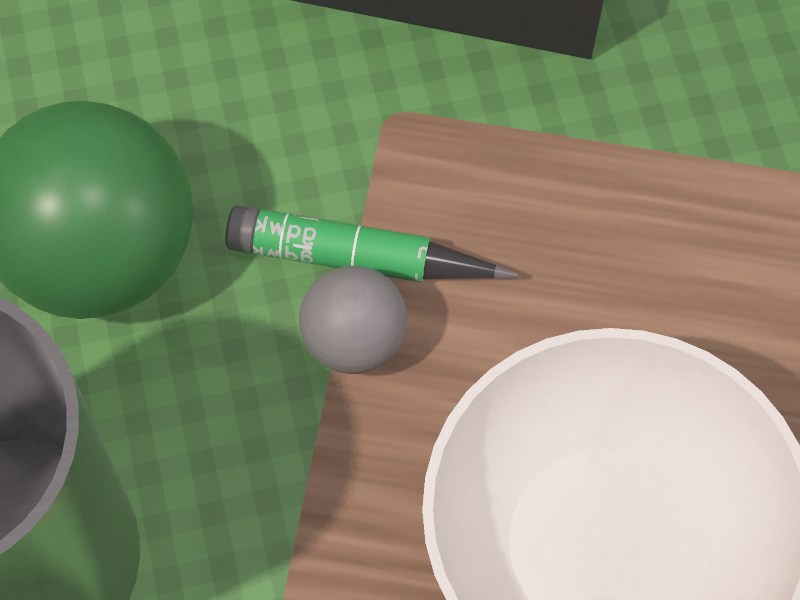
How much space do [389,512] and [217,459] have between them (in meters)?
0.056

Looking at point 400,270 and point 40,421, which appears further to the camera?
point 400,270

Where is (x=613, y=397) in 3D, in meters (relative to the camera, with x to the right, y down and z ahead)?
(0.065, 0.030, 0.547)

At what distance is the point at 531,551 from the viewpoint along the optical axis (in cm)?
53.8

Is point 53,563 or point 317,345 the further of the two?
point 317,345

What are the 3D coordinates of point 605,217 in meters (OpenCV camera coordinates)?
(0.067, -0.027, 0.588)

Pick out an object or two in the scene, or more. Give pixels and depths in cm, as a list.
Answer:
- marker (351, 247): 56.8 cm

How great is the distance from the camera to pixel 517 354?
52.8 centimetres

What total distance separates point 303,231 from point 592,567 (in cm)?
13.8

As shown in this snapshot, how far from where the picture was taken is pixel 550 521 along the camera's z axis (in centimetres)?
54.2

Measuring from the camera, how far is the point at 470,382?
1.853 ft

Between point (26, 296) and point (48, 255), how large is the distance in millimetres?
22

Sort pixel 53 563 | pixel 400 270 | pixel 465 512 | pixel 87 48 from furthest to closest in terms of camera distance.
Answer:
1. pixel 87 48
2. pixel 400 270
3. pixel 465 512
4. pixel 53 563

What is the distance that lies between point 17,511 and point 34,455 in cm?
1.8

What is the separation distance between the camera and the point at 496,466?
1.774 feet

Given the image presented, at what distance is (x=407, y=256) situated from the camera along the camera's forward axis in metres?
0.567

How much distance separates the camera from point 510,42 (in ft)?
2.013

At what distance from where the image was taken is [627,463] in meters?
0.550
